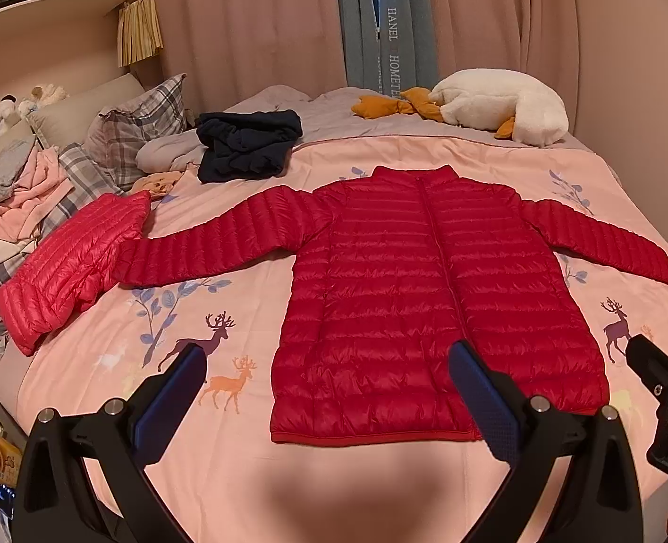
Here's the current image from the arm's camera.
Which of pixel column 464, row 255 and pixel column 348, row 11 is at the greater distance from the camera? Answer in a sentence.
Answer: Between pixel column 464, row 255 and pixel column 348, row 11, the greater distance from the camera belongs to pixel column 348, row 11.
How far into the scene is pixel column 151, row 82, counting from the camera? In cm, please. Answer in a sentence.
Answer: From where the picture was taken, pixel column 151, row 82 is about 116.6 centimeters away.
Need the closer of pixel column 361, row 33 and pixel column 450, row 78 to the camera. Answer in a sentence.
Answer: Depth-wise, of pixel column 361, row 33 and pixel column 450, row 78, the nearer is pixel column 450, row 78.
Can you tell how far pixel column 443, row 149 is from the camera? In cm, please. Answer in a sentence.
Answer: Pixel column 443, row 149 sits 67.6 centimeters from the camera.
What's the depth to pixel column 317, row 508? In cm, please. Answer in a sentence.
Answer: Pixel column 317, row 508 appears at a camera distance of 19.5 centimeters.
Q: distance between pixel column 464, row 255 and pixel column 317, row 508? In cm, please. Answer in a sentence.
Answer: The 3D distance between pixel column 464, row 255 and pixel column 317, row 508 comes to 36.9 centimeters.
